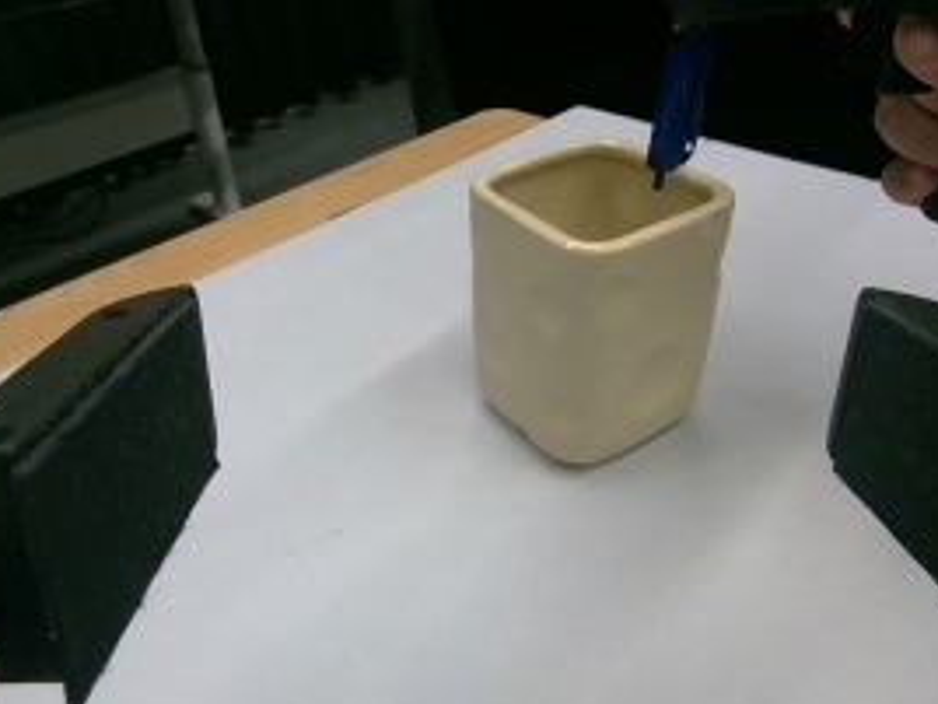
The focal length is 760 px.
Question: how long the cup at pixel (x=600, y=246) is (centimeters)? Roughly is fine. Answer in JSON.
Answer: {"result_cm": 14}

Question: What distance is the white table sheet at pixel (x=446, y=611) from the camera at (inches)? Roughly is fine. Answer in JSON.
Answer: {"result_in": 11}

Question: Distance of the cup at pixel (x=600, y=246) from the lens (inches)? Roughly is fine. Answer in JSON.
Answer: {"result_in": 10}

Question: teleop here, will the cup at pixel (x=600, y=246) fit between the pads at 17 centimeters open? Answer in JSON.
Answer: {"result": true}

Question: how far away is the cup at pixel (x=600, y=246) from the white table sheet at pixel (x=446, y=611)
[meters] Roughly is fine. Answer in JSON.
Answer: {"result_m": 0.14}

